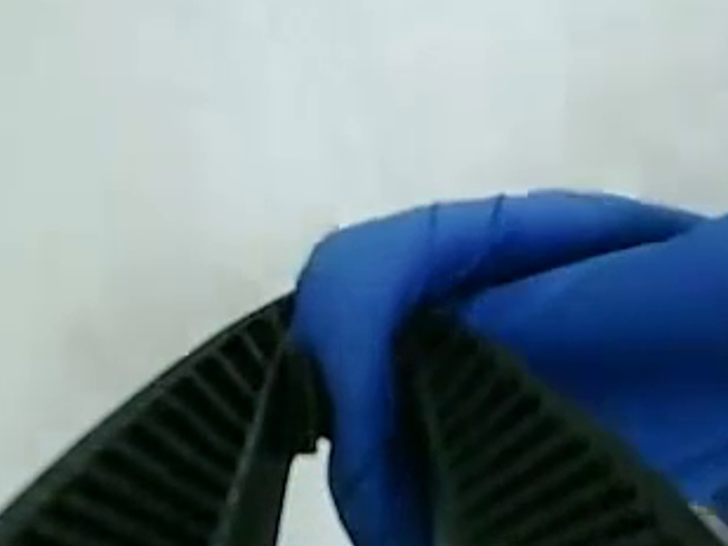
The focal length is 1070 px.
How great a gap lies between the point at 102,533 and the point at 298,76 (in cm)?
22.5

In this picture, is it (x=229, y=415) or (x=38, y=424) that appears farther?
(x=38, y=424)

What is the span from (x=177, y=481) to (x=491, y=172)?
7.45 inches

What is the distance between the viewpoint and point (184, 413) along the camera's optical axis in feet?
0.353

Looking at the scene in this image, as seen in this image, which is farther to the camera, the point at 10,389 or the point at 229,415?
the point at 10,389

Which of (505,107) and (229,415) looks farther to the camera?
(505,107)

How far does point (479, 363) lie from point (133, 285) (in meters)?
0.217

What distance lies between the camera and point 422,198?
11.17 inches

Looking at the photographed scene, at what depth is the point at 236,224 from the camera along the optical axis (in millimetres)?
307

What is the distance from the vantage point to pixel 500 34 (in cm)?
28.0

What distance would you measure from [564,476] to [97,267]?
9.75 inches

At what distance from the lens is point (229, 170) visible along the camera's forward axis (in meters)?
0.310

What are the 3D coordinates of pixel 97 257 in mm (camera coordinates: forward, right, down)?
(325, -80, -5)

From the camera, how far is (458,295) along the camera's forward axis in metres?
0.142

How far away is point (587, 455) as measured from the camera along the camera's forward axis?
0.100 m

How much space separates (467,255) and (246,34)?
0.195m

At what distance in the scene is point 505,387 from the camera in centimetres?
11.3

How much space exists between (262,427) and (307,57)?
208 millimetres

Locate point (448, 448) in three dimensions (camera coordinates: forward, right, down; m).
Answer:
(0.105, 0.008, 0.017)

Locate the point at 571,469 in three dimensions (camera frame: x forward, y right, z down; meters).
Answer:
(0.098, 0.019, 0.017)

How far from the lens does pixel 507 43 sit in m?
0.279
